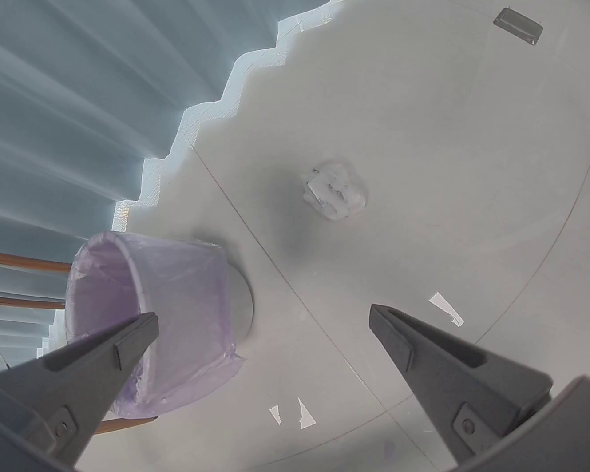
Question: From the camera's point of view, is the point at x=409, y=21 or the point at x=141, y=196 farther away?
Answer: point at x=141, y=196

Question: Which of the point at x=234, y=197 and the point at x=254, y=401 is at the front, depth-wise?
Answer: point at x=254, y=401

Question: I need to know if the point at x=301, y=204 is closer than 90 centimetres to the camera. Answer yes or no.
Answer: yes

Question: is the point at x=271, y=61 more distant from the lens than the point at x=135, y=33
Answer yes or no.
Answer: yes

